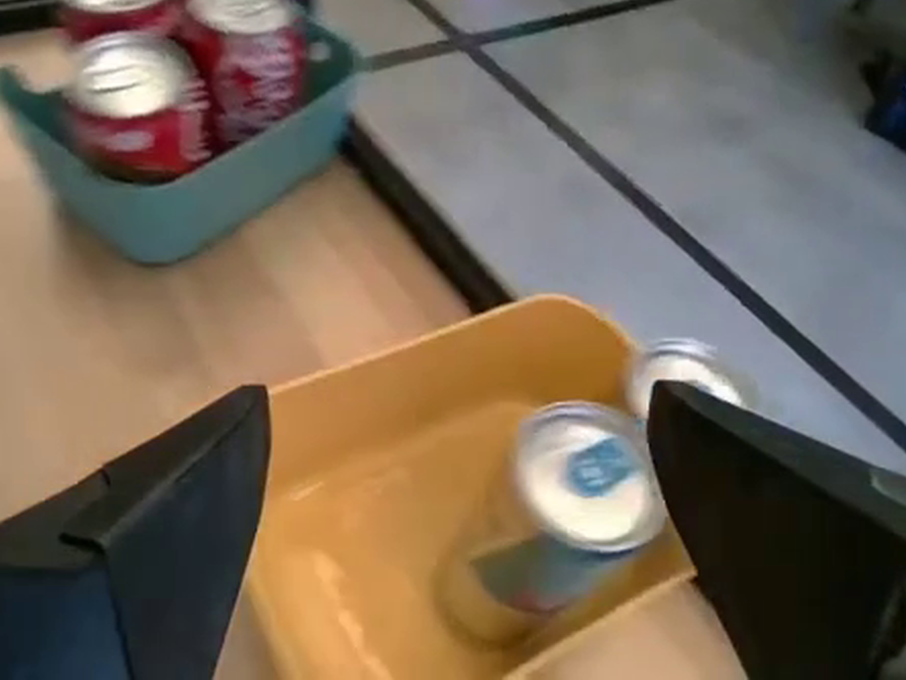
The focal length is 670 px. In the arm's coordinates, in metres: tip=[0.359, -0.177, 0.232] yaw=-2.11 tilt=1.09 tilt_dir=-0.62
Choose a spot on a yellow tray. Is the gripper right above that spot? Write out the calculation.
Yellow tray: at (362, 487)
Going straight down, the gripper lands: below the picture
Offset right in the picture ≈ 0.001 m
Offset up in the picture ≈ 0.100 m
Picture right, in the arm's axes = (cos(yaw), sin(yaw)) = (cos(-2.11), sin(-2.11)) = (-0.513, -0.858)
Picture up, in the arm's axes = (-sin(yaw), cos(yaw)) = (0.858, -0.513)
Move = offset right · picture right + offset up · picture up = 0.001 · (-0.513, -0.858) + 0.100 · (0.858, -0.513) = (0.085, -0.052) m
Goal = tip + move = (0.359, -0.177) + (0.085, -0.052) = (0.444, -0.229) m
Length of the move = √(0.085² + (-0.052)²) = 0.100 m
Lined up (within 0.02 m)? 0.100 ≥ 0.02, so no
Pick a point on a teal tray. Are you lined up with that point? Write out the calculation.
Teal tray: at (192, 203)
Going straight down, the gripper lands: below the picture
Offset right in the picture ≈ -0.105 m
Offset up in the picture ≈ 0.228 m
Picture right, in the arm's axes = (cos(yaw), sin(yaw)) = (cos(-2.11), sin(-2.11)) = (-0.513, -0.858)
Picture up, in the arm's axes = (-sin(yaw), cos(yaw)) = (0.858, -0.513)
Move = offset right · picture right + offset up · picture up = -0.105 · (-0.513, -0.858) + 0.228 · (0.858, -0.513) = (0.249, -0.027) m
Goal = tip + move = (0.359, -0.177) + (0.249, -0.027) = (0.608, -0.204) m
Length of the move = √(0.249² + (-0.027)²) = 0.250 m
Lined up (within 0.02 m)? 0.250 ≥ 0.02, so no
